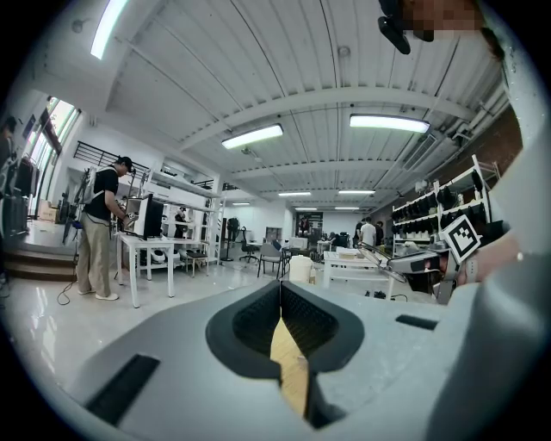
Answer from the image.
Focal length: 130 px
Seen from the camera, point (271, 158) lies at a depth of 324.6 cm.
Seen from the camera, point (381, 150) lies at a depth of 222.4 cm.
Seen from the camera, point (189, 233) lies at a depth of 501.2 cm.
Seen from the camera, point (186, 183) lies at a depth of 240.3 cm.
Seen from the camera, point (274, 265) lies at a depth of 365.6 cm.
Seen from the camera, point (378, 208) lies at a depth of 434.1 cm.
